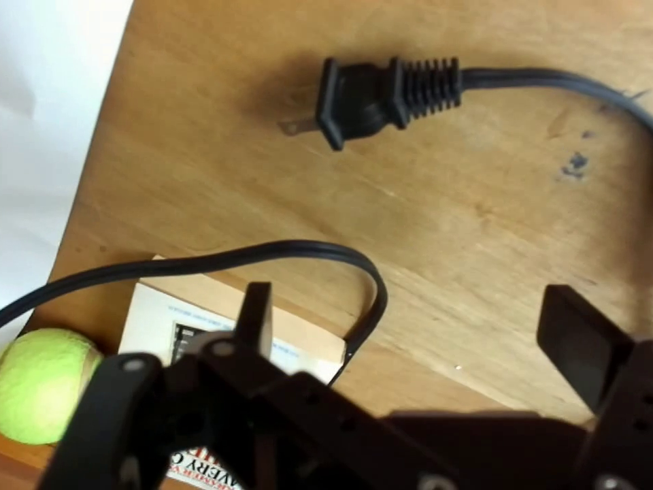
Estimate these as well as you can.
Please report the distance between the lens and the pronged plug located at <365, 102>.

It's about 15.3 centimeters away.

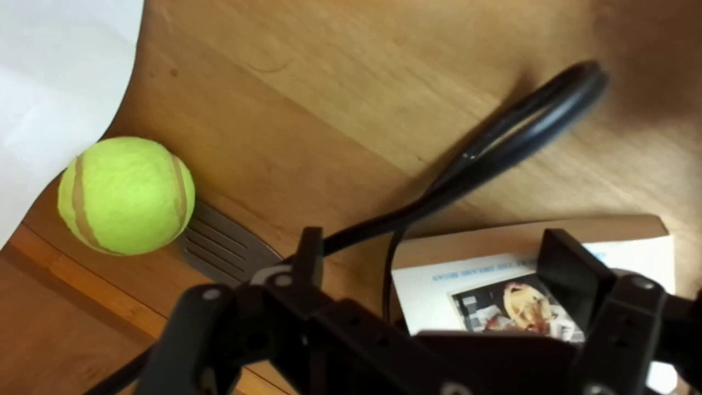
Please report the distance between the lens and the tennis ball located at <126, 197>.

It's about 18.5 centimeters away.

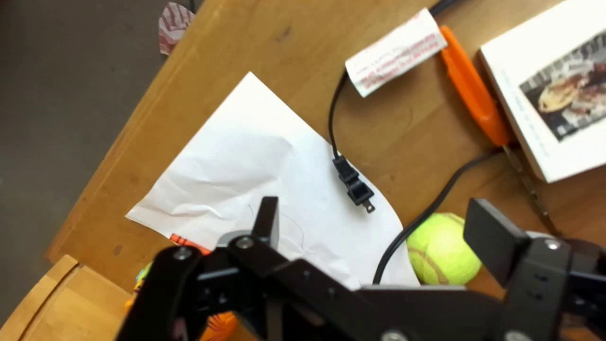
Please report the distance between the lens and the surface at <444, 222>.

It's about 29.7 centimeters away.

